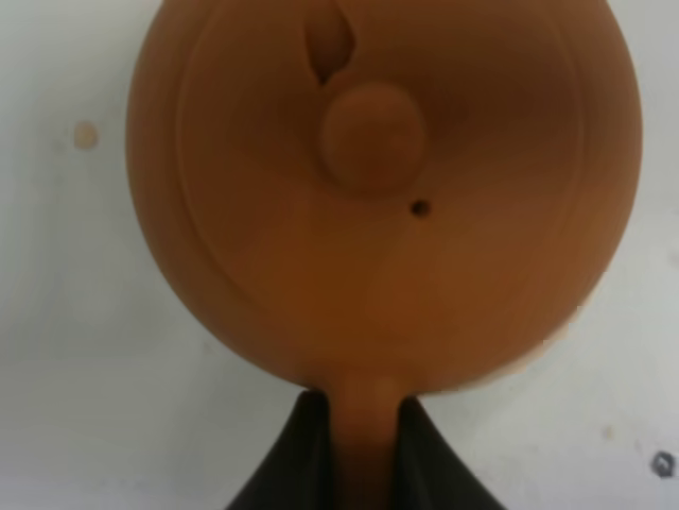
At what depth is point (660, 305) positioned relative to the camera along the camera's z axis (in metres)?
0.18

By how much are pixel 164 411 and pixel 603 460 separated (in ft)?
0.46

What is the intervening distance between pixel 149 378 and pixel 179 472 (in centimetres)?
3.3

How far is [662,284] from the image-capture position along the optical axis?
0.590ft

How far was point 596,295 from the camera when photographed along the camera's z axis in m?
0.18

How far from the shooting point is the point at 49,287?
0.742ft

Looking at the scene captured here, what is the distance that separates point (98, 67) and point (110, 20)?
0.02 m

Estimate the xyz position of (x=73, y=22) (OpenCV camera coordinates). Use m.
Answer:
(-0.088, -0.076, 0.217)

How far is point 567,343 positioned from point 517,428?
29 mm

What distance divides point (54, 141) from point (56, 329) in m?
0.07

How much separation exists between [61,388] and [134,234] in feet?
0.20

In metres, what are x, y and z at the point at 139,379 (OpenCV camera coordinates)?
(-0.068, 0.044, 0.222)

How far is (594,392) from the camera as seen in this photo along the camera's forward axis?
18.7cm

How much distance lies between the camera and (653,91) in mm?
176

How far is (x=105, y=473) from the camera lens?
22.8 centimetres

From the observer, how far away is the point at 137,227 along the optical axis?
21.8cm

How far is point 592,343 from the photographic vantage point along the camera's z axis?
18.6 cm

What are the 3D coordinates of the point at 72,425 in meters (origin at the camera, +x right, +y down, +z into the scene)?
(-0.093, 0.061, 0.230)
